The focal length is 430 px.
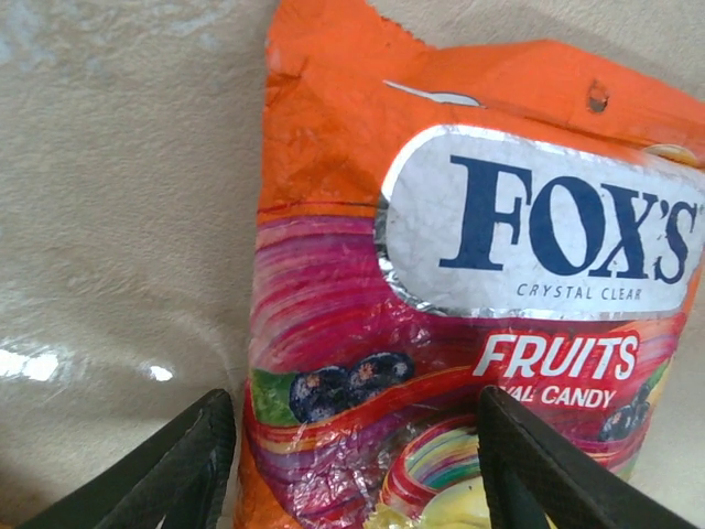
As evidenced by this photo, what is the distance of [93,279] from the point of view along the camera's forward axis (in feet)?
0.27

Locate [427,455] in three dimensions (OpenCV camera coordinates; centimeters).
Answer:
(1.7, 4.1, 8.9)

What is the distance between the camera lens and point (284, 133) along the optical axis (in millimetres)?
71

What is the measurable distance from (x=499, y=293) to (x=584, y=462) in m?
0.03

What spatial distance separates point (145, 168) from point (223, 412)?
50 mm

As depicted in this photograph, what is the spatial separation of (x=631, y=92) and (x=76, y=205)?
0.388 feet

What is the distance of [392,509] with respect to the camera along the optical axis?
0.295 feet

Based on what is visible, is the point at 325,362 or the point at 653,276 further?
the point at 653,276

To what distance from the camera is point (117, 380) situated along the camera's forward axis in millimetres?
89

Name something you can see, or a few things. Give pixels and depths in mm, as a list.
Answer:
- candy bag (441, 277): 78 mm

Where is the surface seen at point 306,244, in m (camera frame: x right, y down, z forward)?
(-0.007, -0.003, 0.073)

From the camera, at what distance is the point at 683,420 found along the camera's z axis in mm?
179

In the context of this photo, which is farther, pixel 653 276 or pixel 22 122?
pixel 653 276

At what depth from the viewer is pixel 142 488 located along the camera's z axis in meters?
0.06

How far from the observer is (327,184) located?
7.1 cm

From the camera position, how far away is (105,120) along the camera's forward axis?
0.07 metres

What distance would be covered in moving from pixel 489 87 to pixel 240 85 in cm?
4.7
